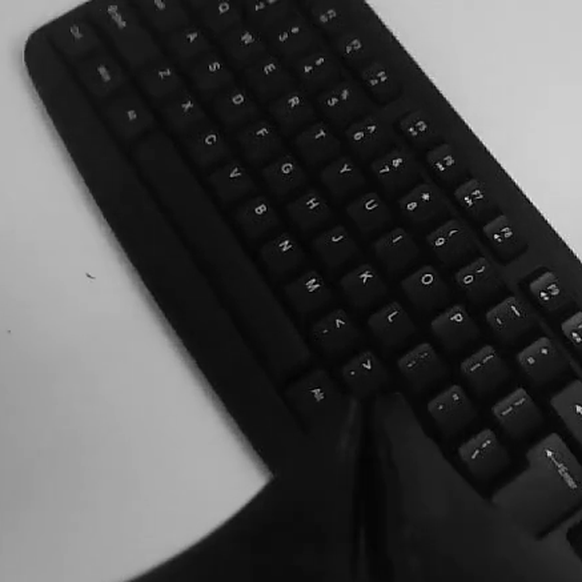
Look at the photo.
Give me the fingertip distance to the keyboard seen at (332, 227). approx. 15.6 centimetres
